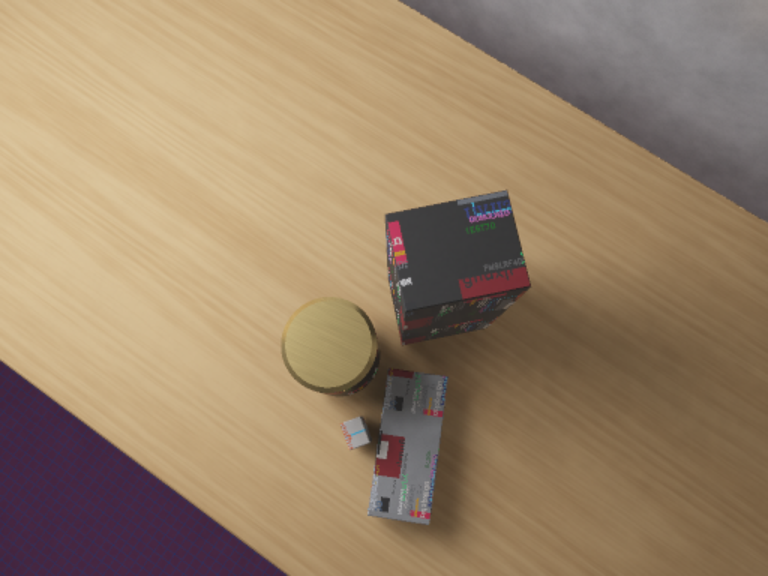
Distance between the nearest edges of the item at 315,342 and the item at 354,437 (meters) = 0.02
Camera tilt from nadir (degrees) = 11
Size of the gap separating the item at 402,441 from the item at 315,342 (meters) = 0.01
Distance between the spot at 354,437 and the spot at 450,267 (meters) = 0.20
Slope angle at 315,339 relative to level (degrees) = 0
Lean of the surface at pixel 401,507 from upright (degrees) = 90
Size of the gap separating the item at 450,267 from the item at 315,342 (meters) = 0.02
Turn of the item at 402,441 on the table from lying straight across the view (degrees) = 82
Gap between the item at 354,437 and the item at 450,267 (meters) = 0.07
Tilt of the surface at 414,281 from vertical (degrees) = 90
